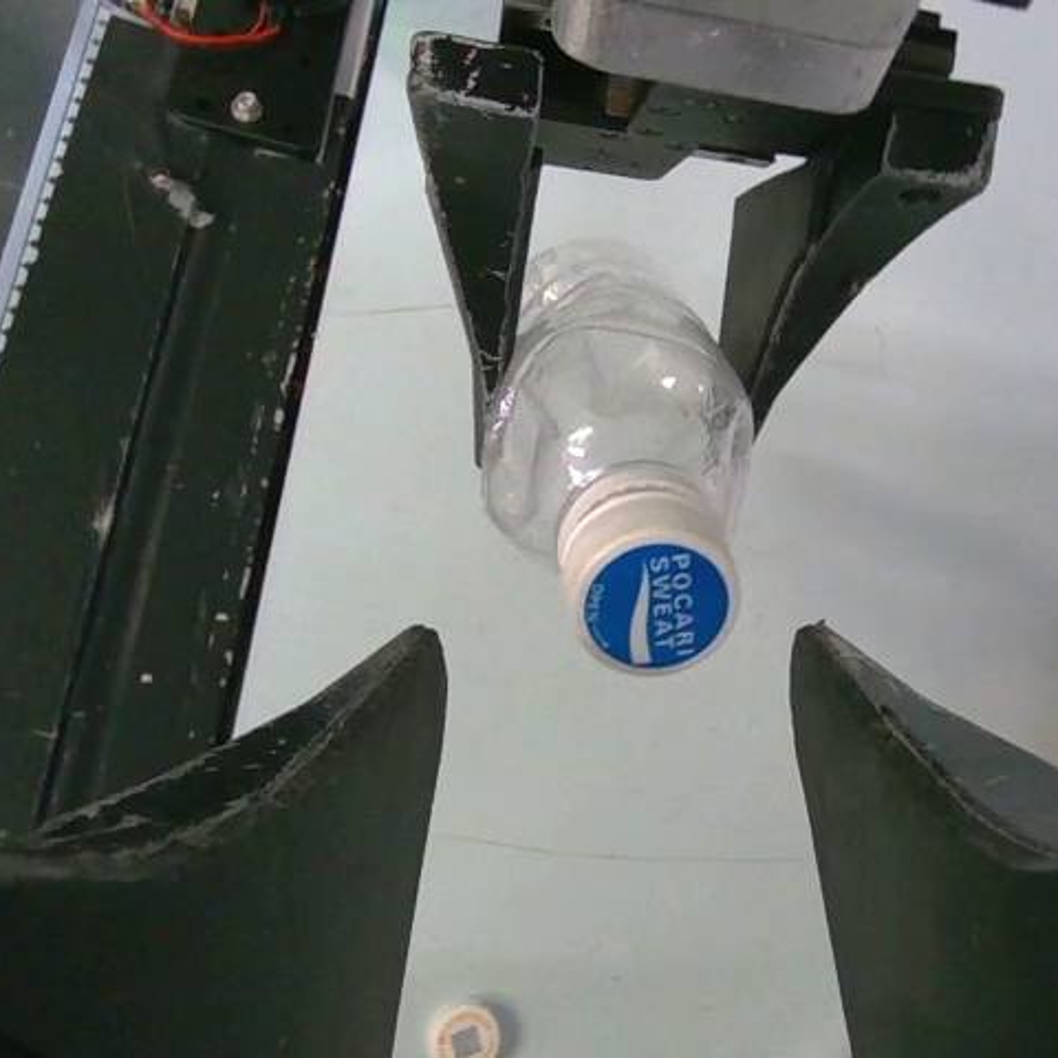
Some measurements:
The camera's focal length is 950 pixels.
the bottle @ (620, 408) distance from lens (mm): 191
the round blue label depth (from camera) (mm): 158
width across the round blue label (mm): 24
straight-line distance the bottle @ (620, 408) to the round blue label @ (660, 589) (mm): 47
